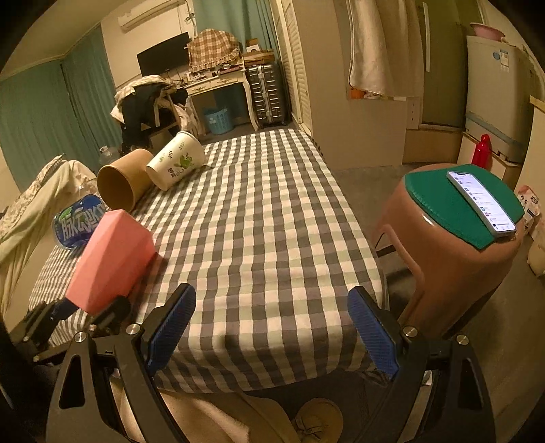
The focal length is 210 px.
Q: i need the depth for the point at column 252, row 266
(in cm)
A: 16.4 cm
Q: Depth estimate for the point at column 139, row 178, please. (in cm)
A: 26.8 cm
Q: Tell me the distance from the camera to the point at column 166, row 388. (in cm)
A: 13.8 cm
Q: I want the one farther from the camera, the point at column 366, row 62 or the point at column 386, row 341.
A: The point at column 366, row 62
